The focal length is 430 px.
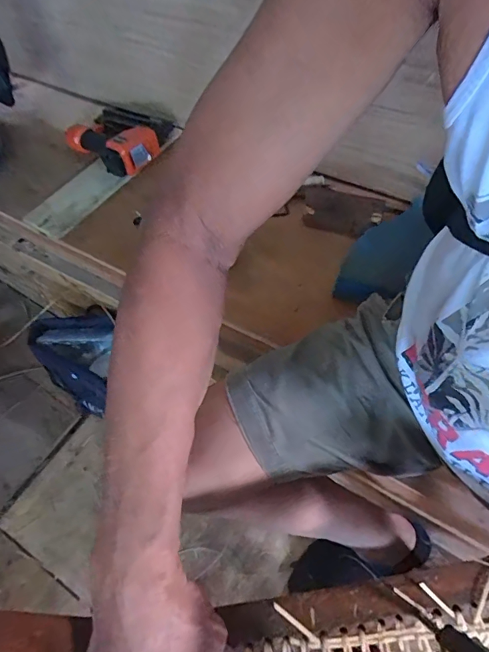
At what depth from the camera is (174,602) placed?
0.829ft

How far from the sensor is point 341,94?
224mm

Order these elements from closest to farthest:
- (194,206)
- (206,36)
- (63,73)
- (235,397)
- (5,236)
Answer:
(194,206) < (235,397) < (206,36) < (5,236) < (63,73)

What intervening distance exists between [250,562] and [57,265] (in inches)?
25.26

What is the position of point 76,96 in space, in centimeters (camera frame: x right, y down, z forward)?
(-39.9, -54.5, 102.9)

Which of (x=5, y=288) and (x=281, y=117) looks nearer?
(x=281, y=117)

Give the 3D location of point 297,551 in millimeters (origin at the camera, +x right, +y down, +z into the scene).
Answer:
(92, 393, 747)

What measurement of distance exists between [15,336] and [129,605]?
892 mm

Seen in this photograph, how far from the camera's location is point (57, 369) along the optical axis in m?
0.773

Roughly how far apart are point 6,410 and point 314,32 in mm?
936

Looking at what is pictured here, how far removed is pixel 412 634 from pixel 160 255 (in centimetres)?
34.0

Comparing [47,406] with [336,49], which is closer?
[336,49]

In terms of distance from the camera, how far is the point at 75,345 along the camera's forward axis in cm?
77.5

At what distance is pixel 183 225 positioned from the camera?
0.283m

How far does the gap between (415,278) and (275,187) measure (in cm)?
22.4

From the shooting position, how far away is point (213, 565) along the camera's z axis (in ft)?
2.419

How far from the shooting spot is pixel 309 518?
0.554 metres

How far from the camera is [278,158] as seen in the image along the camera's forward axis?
251 millimetres

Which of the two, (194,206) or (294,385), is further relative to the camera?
(294,385)

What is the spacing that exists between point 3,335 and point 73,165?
42.9cm

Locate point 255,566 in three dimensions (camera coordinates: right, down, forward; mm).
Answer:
(18, 410, 732)

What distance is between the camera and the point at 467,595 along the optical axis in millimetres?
340

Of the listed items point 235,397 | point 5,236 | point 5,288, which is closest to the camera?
point 235,397
